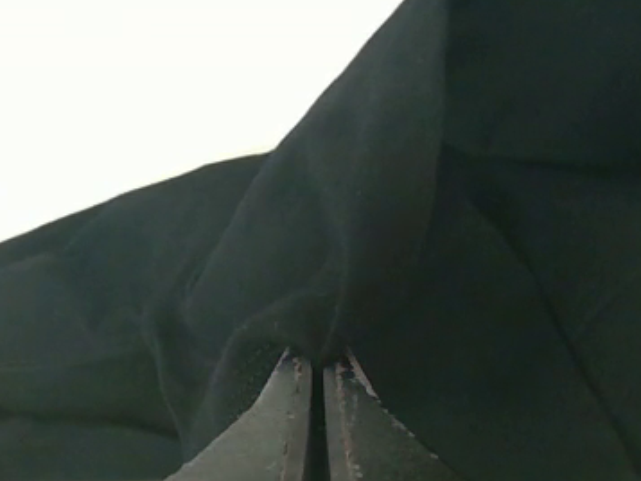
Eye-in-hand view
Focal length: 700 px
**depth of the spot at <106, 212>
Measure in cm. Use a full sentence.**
In this image, the depth of the spot at <106, 212> is roughly 40.3 cm.

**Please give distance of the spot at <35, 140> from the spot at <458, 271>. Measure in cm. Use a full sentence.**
The segment joining the spot at <35, 140> and the spot at <458, 271> has a length of 31.2 cm.

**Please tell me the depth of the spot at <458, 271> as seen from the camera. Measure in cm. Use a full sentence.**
In this image, the depth of the spot at <458, 271> is roughly 27.1 cm.

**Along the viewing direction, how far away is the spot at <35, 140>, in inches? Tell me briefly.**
The depth of the spot at <35, 140> is 18.0 in.

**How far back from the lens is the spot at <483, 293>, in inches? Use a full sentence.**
From the viewpoint of this photo, the spot at <483, 293> is 10.5 in away.

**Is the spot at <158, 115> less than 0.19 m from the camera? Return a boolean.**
false

